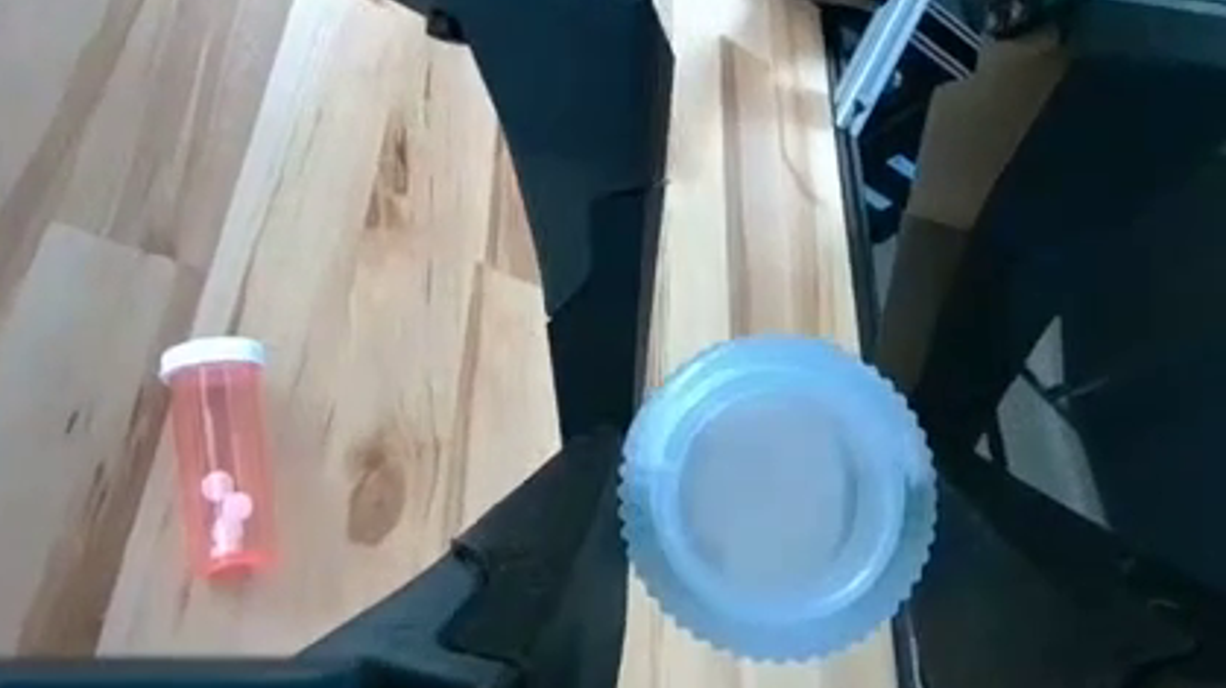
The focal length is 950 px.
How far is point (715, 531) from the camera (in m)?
0.094
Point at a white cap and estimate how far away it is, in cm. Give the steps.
Pixel: (776, 449)
Endpoints: (778, 338), (778, 660)
Span in pixels = 660 - 338 = 322 px
True span ~ 3.2 cm
Depth = focal length * true span / span in pixels = 950 * 3.2 / 322 = 9.4 cm
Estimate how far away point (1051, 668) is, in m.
0.071
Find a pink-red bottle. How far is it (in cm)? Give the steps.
Pixel: (209, 364)
Endpoints: (212, 337), (224, 574)
Span in pixels = sqrt((224 - 212)**2 + (574 - 337)**2) = 237 px
True span ~ 6.5 cm
Depth = focal length * true span / span in pixels = 950 * 6.5 / 237 = 26.1 cm
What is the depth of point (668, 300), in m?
0.423
